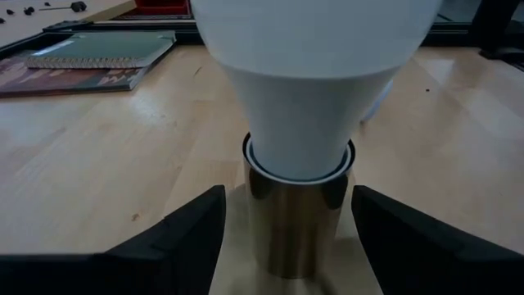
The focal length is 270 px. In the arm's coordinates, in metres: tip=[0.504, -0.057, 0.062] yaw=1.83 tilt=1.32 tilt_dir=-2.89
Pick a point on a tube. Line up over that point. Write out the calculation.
Tube: at (299, 217)
Spot straight below the gripper: (288, 195)
Gap right in the image ≈ 0.004 m
Gap up in the image ≈ -0.007 m
Image right, in the arm's axes = (cos(yaw), sin(yaw)) = (cos(1.83), sin(1.83)) = (-0.256, 0.967)
Image up, in the arm's axes = (-sin(yaw), cos(yaw)) = (-0.967, -0.256)
Move = gap right · image right + gap up · image up = 0.004 · (-0.256, 0.967) + (-0.007) · (-0.967, -0.256) = (0.006, 0.006) m
Target = tip + move = (0.504, -0.057) + (0.006, 0.006) = (0.510, -0.051) m
Length of the move = √(0.006² + 0.006²) = 0.008 m
Already lined up (within 0.02 m)? 0.008 < 0.02, so yes
